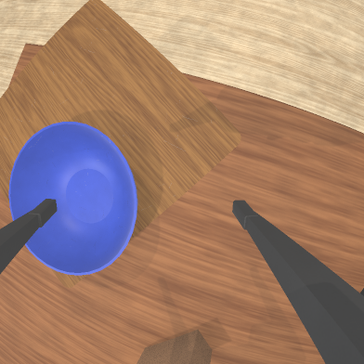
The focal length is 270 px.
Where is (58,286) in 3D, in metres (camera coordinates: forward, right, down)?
(0.365, -0.187, 0.165)

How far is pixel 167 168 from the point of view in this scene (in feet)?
1.09

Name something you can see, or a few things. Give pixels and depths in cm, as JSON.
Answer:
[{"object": "bowl", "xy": [79, 195], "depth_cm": 34.8}]

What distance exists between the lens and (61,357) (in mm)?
373

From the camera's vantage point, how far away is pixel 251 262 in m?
0.32

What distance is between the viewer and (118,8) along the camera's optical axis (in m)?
1.01

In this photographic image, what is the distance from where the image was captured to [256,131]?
12.32 inches

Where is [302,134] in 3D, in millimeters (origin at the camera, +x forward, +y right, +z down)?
(304, 148, -56)

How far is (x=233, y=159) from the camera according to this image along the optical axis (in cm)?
31.9

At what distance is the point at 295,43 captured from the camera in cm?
89.9

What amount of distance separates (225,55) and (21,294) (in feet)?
3.25

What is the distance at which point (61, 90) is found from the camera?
353mm
